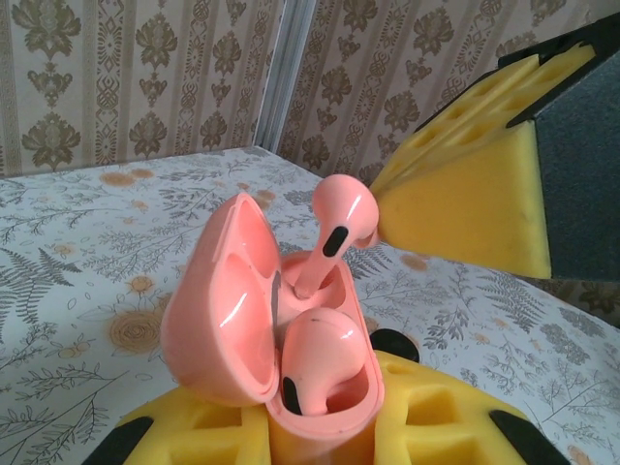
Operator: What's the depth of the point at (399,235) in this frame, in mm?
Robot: 96
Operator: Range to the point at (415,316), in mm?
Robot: 418
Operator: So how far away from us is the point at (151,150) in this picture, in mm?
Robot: 607
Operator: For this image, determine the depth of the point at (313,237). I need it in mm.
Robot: 505
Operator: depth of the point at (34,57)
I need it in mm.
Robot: 415
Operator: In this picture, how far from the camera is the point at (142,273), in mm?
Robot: 346
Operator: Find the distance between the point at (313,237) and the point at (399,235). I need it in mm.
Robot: 410
